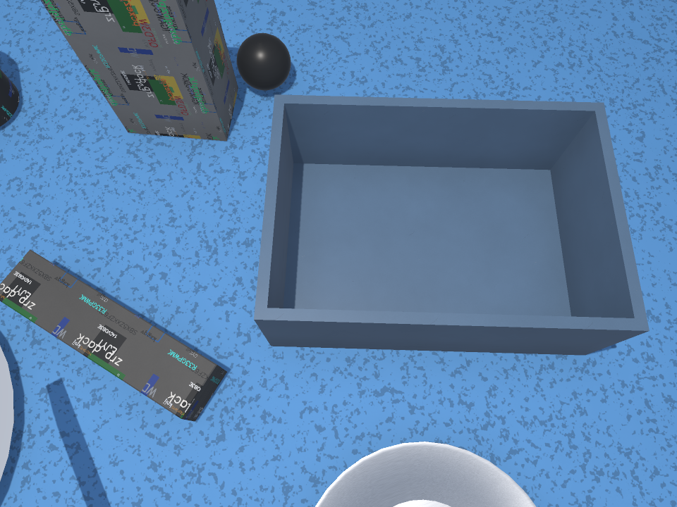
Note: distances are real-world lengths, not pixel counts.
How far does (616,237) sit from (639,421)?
15.0 centimetres

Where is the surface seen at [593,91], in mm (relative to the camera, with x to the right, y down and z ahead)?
(252, -160, 496)

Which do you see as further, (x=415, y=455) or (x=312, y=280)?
(x=312, y=280)

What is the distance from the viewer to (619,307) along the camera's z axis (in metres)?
0.339

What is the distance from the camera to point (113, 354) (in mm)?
364

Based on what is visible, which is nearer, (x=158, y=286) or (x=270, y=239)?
(x=270, y=239)

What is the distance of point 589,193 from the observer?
38.5 centimetres

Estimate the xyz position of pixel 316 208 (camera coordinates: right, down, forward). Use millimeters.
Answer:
(-19, -40, 446)

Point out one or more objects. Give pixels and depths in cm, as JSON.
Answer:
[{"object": "bin", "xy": [445, 227], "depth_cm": 43.9}, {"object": "ball", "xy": [264, 61], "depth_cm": 45.3}]

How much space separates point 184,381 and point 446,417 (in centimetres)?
19.8

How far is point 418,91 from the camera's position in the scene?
19.52 inches

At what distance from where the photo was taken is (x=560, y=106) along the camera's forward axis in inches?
15.01

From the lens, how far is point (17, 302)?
1.240 feet

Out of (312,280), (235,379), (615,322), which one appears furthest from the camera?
(312,280)

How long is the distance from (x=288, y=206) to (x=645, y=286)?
12.18 inches

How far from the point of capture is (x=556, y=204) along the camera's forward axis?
1.462ft

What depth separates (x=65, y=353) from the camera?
15.81 inches

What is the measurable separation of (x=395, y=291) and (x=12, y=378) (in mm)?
312
